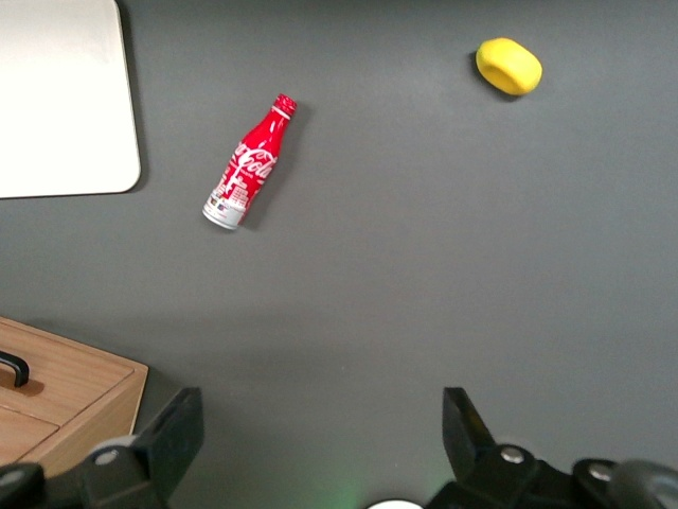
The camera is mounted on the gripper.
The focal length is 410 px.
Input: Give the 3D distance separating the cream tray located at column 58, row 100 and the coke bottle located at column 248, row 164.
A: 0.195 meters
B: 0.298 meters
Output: B
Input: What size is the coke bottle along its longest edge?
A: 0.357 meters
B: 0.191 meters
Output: B
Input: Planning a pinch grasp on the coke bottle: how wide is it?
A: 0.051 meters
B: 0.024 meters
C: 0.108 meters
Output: A
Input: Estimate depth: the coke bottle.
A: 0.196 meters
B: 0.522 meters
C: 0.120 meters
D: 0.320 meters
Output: B
